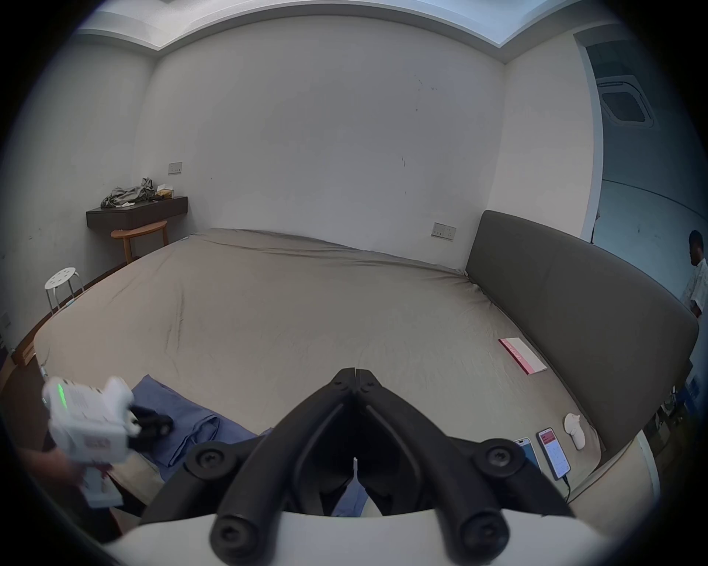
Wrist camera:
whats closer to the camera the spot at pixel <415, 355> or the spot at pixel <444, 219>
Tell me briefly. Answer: The spot at pixel <415, 355> is nearer the lens.
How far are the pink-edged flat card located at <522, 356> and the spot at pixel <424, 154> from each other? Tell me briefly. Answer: I get 126.6 cm.
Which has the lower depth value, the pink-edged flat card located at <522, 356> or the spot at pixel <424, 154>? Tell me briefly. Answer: Pretty sure it's the pink-edged flat card located at <522, 356>.
